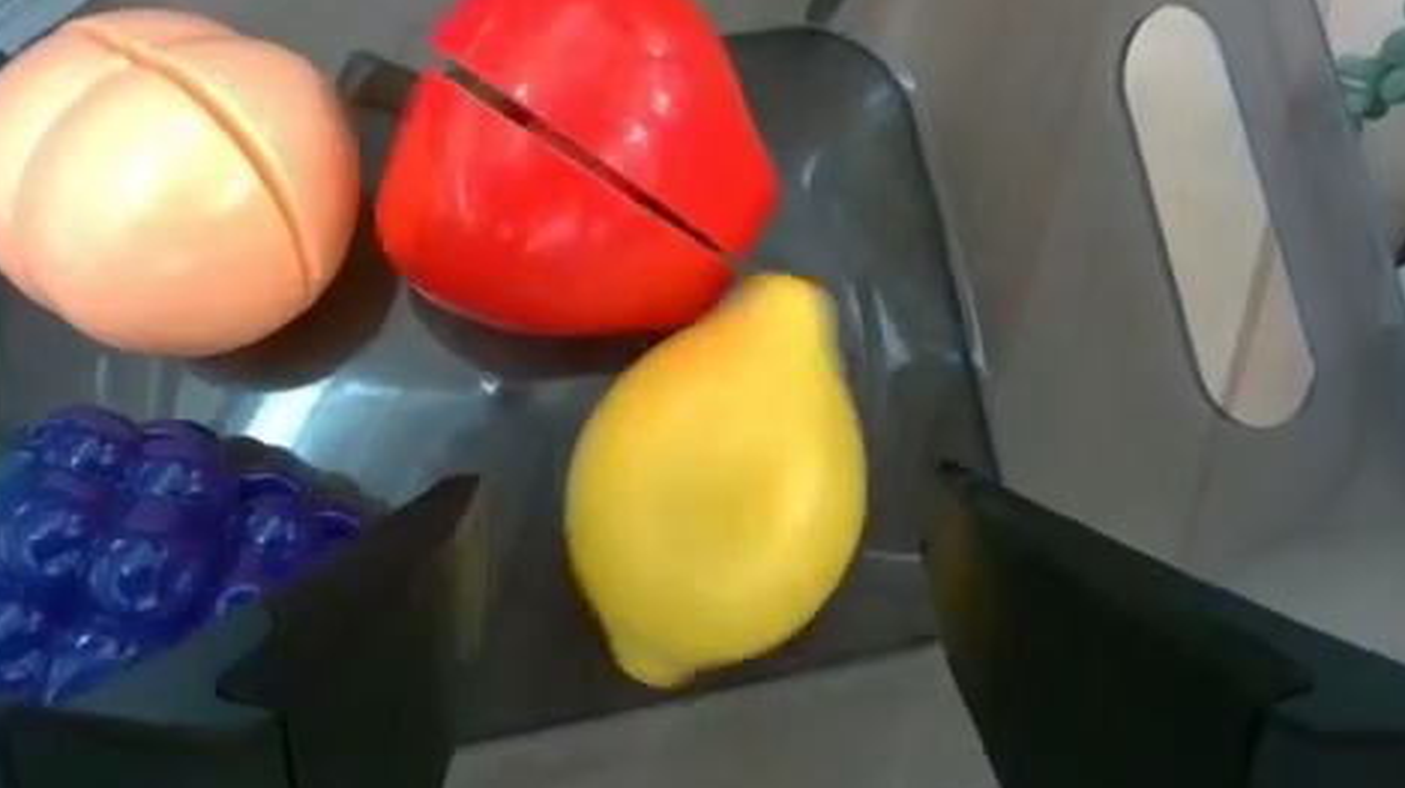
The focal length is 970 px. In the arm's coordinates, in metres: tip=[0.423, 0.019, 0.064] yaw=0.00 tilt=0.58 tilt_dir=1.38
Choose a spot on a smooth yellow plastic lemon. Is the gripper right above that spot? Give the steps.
Smooth yellow plastic lemon: at (714, 483)
Where the gripper would land: (664, 523)
Offset right in the picture ≈ 0.007 m
Offset up in the picture ≈ 0.005 m
Picture right, in the arm's axes = (cos(yaw), sin(yaw)) = (cos(0.00), sin(0.00)) = (1.000, 0.000)
Picture up, in the arm's axes = (-sin(yaw), cos(yaw)) = (0.000, 1.000)
Move = offset right * picture right + offset up * picture up = 0.007 * (1.000, 0.000) + 0.005 * (0.000, 1.000) = (0.007, 0.005) m
Target = tip + move = (0.423, 0.019) + (0.007, 0.005) = (0.430, 0.024) m
Length of the move = sqrt(0.007^2 + 0.005^2) = 0.009 m
Lined up (within 0.02 m)? 0.009 < 0.02, so yes
